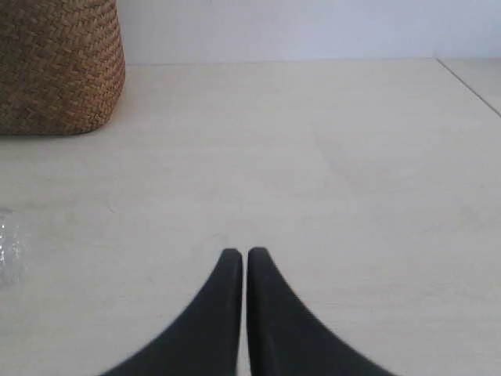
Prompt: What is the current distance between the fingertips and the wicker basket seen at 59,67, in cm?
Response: It's 37.0 cm.

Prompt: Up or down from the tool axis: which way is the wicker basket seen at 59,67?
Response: Shift up.

